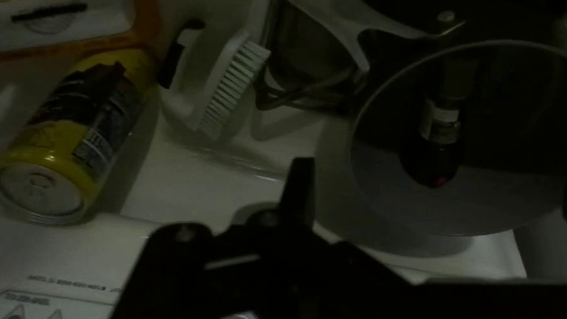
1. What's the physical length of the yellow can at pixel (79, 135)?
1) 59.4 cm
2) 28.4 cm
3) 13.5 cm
3
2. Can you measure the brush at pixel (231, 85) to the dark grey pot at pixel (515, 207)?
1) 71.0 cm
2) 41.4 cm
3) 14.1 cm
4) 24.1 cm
4
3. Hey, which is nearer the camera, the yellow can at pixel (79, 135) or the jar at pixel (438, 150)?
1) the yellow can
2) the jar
1
